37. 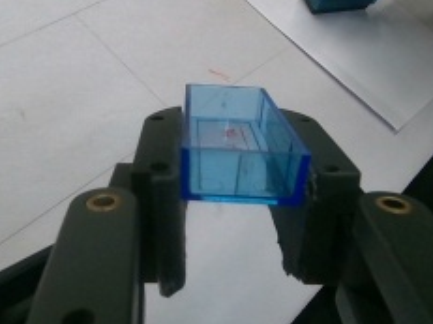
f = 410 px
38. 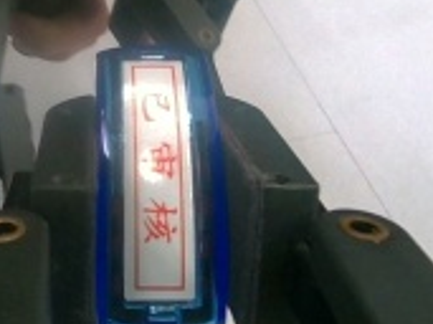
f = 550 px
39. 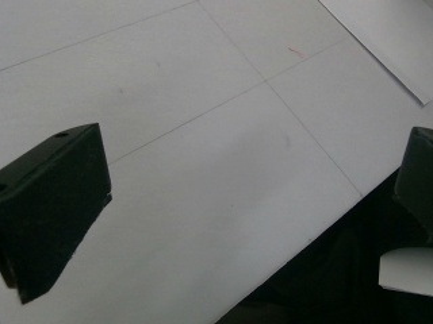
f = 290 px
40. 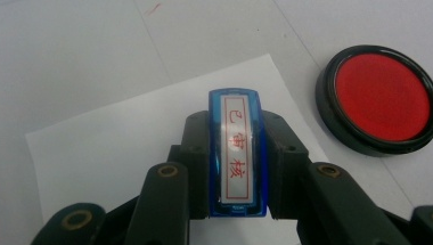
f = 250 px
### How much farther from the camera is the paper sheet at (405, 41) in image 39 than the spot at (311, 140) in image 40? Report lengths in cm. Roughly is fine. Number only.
11

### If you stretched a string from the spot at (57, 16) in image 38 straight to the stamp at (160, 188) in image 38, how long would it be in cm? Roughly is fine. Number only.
15

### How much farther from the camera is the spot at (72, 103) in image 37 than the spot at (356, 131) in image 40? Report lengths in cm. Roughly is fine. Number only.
7

